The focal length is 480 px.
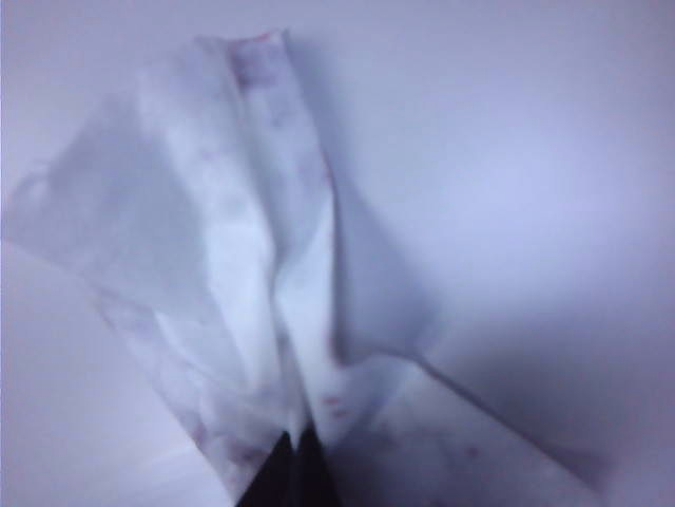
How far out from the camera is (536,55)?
10.1 centimetres

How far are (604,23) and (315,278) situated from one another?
0.274 feet

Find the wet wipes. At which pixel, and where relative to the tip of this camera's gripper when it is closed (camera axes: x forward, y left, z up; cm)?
[242, 264], offset (3.0, 1.8, 3.4)

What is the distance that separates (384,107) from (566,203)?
0.044 meters

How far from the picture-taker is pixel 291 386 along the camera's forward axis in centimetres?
11.7

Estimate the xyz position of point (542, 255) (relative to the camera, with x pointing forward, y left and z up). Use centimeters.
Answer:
(9.9, -4.1, -0.1)

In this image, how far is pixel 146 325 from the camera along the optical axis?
5.22 inches

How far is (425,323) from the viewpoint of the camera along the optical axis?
111 millimetres

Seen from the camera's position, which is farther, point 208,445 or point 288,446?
point 208,445

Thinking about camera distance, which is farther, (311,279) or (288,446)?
(311,279)

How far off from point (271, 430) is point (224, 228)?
0.172 feet

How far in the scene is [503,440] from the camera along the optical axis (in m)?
0.110

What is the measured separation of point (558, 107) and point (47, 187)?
0.455 ft

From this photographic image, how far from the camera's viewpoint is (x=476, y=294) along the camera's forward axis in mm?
103

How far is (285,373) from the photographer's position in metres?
0.119

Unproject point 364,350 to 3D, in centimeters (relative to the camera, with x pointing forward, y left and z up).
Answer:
(11.8, -0.5, -2.4)

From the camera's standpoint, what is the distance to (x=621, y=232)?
9.5cm
